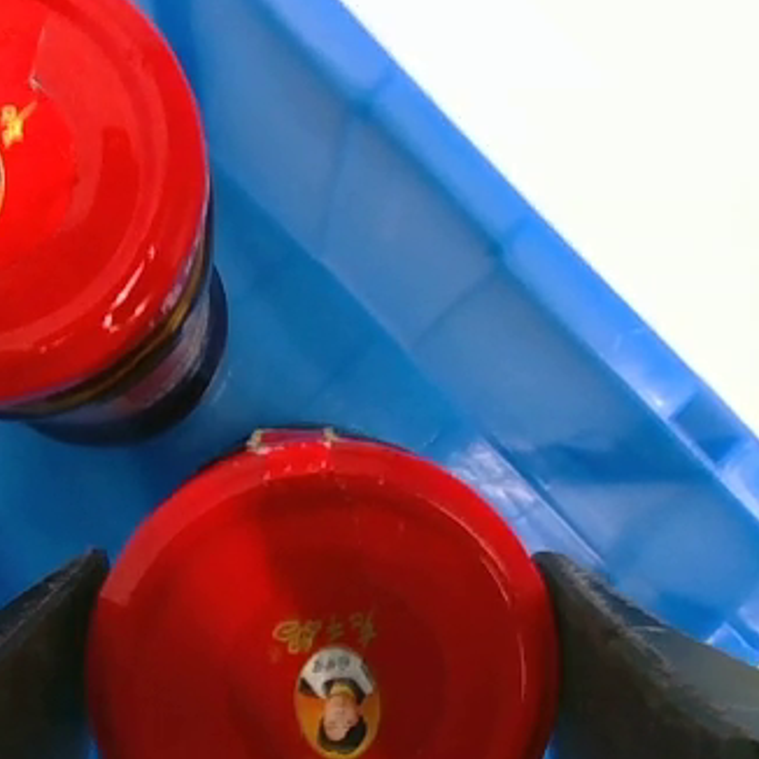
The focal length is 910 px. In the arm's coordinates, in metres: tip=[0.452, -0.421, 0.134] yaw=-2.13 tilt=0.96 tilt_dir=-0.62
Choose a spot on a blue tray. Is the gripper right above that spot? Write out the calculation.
Blue tray: pixel (508, 369)
Going straight down, the gripper lands at: (317, 576)
Gap right in the image ≈ 0.045 m
Gap up in the image ≈ 0.043 m
Image right, in the arm's axes = (cos(yaw), sin(yaw)) = (cos(-2.13), sin(-2.13)) = (-0.531, -0.848)
Image up, in the arm's axes = (-sin(yaw), cos(yaw)) = (0.848, -0.531)
Move = gap right × image right + gap up × image up = 0.045 × (-0.531, -0.848) + 0.043 × (0.848, -0.531) = (0.013, -0.061) m
Goal = tip + move = (0.452, -0.421) + (0.013, -0.061) = (0.465, -0.482) m
Length of the move = √(0.013² + (-0.061)²) = 0.062 m
Lined up (within 0.02 m)? 0.062 ≥ 0.02, so no
